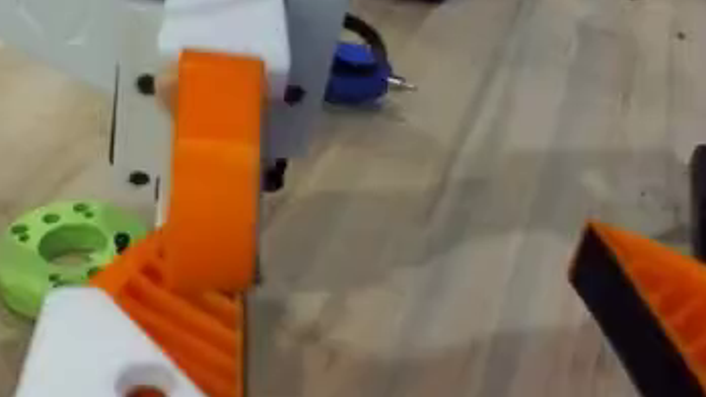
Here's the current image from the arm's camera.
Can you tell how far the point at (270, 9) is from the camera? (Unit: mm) approximately 196 millimeters
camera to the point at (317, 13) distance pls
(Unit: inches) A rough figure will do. approximately 9 inches
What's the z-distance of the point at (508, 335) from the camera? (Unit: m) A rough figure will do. approximately 0.41 meters
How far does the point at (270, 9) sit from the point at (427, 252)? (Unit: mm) approximately 288 millimeters
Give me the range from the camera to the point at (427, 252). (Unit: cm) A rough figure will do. approximately 46 centimeters
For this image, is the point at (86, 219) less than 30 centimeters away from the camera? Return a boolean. false
